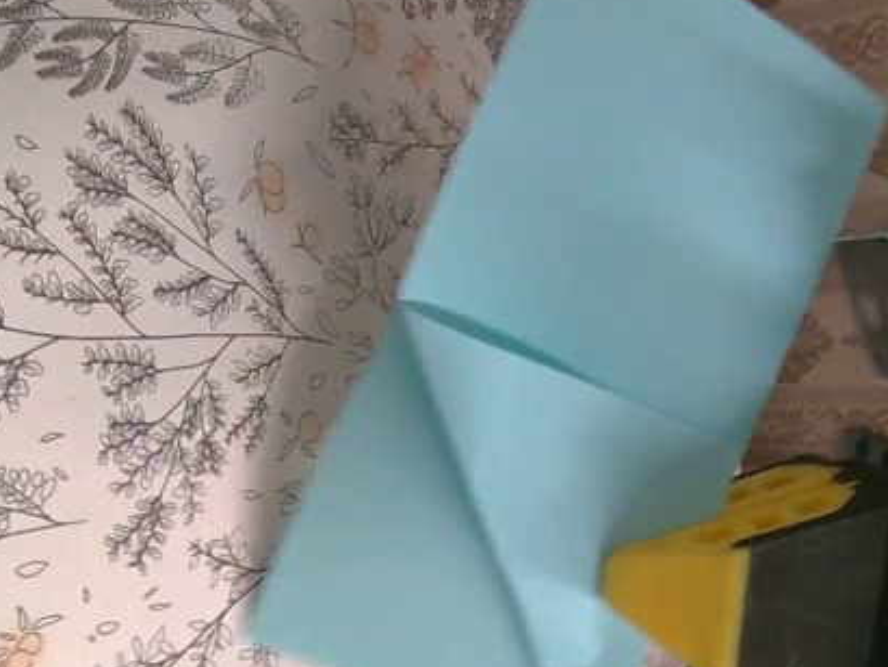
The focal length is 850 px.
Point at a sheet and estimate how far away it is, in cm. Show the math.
Location: (583, 377)
Edges: (408, 270), (753, 428)
Span in the image = √((753 − 408)² + (428 − 270)²) = 379 px
Actual span ≈ 9.4 cm
Distance = focal length × actual span / span in the image = 850 × 9.4 / 379 = 21.1 cm
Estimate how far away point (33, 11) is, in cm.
17.2
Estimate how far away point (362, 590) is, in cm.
21.6
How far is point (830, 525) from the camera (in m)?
0.188
